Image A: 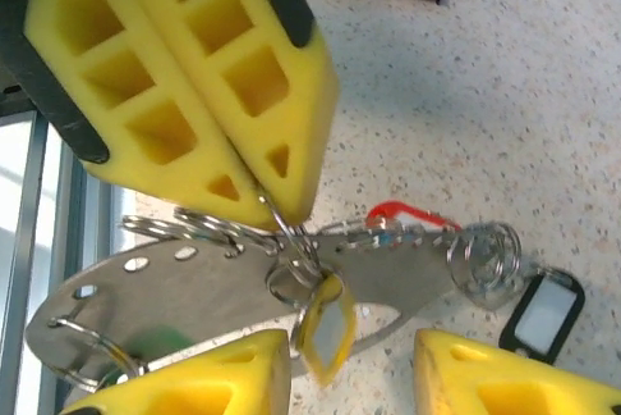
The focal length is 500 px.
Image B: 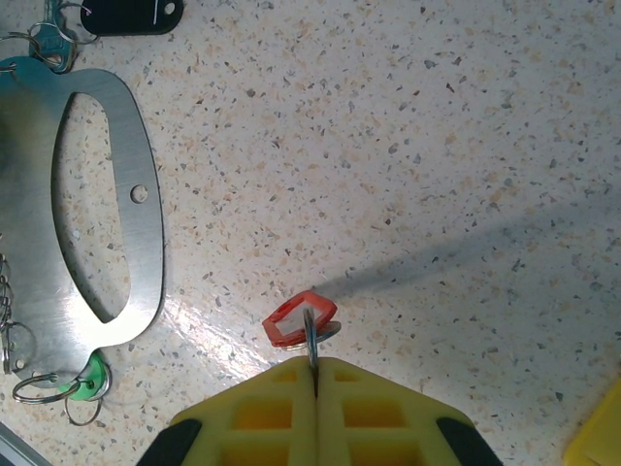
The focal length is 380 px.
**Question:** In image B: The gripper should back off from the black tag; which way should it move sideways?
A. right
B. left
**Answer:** A

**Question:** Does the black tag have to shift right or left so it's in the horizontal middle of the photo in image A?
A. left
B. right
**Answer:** A

